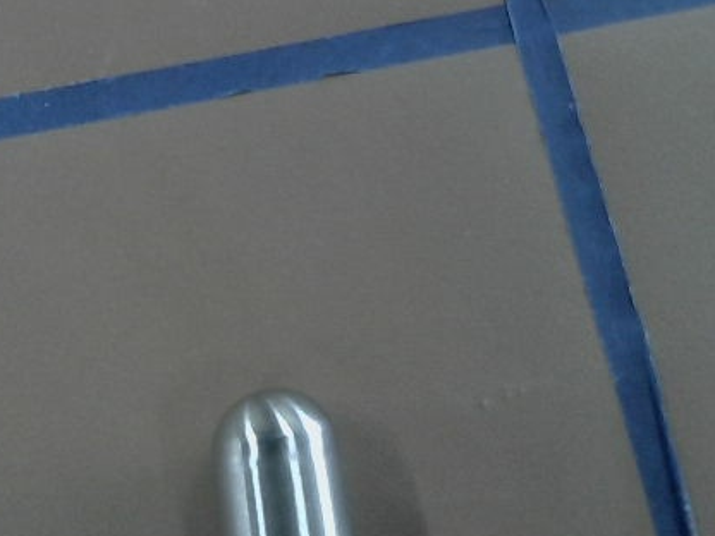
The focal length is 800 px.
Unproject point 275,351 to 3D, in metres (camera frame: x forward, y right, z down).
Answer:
(0.171, -0.017, 0.018)

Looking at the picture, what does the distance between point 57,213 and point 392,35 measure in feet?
0.28

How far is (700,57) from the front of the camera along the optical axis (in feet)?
0.62

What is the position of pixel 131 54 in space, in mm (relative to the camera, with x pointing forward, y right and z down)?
(178, -52, -49)

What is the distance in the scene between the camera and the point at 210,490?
6.52 inches

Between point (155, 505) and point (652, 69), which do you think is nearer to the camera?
point (155, 505)

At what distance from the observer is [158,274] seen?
0.562 feet

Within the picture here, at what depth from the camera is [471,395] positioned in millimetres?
173

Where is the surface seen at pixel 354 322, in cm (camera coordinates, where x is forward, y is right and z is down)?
(17.3, -0.1, 1.2)

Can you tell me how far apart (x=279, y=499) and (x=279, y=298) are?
0.135 feet

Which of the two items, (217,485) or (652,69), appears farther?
(652,69)

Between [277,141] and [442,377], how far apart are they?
0.06 metres

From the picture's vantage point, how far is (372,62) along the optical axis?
0.597 ft

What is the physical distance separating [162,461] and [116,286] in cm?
3.8

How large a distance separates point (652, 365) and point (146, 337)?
10.8cm

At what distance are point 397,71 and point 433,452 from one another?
8.5 centimetres

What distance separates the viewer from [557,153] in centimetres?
18.2

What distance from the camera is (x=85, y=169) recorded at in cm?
17.3

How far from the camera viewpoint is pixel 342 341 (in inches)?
6.79

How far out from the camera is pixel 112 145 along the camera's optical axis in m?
0.17
